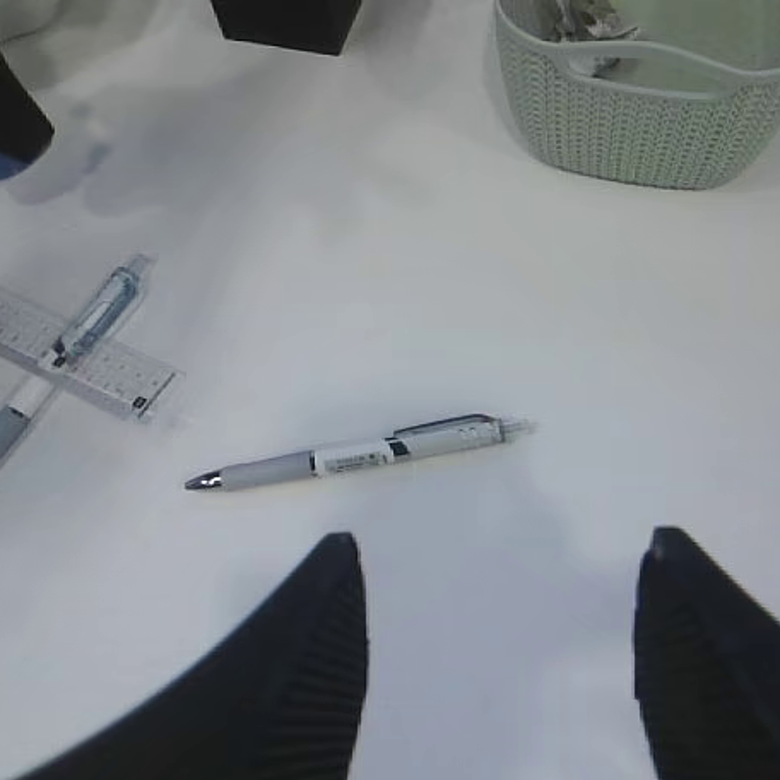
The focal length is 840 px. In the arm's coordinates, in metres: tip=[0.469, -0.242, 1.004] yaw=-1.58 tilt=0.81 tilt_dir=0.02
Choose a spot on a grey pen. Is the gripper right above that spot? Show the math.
Grey pen: pixel (118, 291)
Where the gripper would land: (502, 659)
Gap right in the picture ≈ -0.183 m
Gap up in the picture ≈ 0.172 m
Picture right, in the arm's axes = (cos(yaw), sin(yaw)) = (cos(-1.58), sin(-1.58)) = (-0.009, -1.000)
Picture up, in the arm's axes = (-sin(yaw), cos(yaw)) = (1.000, -0.009)
Move = gap right × picture right + gap up × picture up = -0.183 × (-0.009, -1.000) + 0.172 × (1.000, -0.009) = (0.174, 0.181) m
Goal = tip + move = (0.469, -0.242) + (0.174, 0.181) = (0.643, -0.061) m
Length of the move = √(0.174² + 0.181²) = 0.251 m
Lined up (within 0.02 m)? 0.251 ≥ 0.02, so no
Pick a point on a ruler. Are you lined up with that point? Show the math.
Ruler: pixel (118, 380)
Where the gripper would land: (502, 659)
Gap right in the picture ≈ -0.175 m
Gap up in the picture ≈ 0.126 m
Picture right, in the arm's axes = (cos(yaw), sin(yaw)) = (cos(-1.58), sin(-1.58)) = (-0.009, -1.000)
Picture up, in the arm's axes = (-sin(yaw), cos(yaw)) = (1.000, -0.009)
Move = gap right × picture right + gap up × picture up = -0.175 × (-0.009, -1.000) + 0.126 × (1.000, -0.009) = (0.128, 0.174) m
Goal = tip + move = (0.469, -0.242) + (0.128, 0.174) = (0.597, -0.068) m
Length of the move = √(0.128² + 0.174²) = 0.216 m
Lined up (within 0.02 m)? 0.216 ≥ 0.02, so no
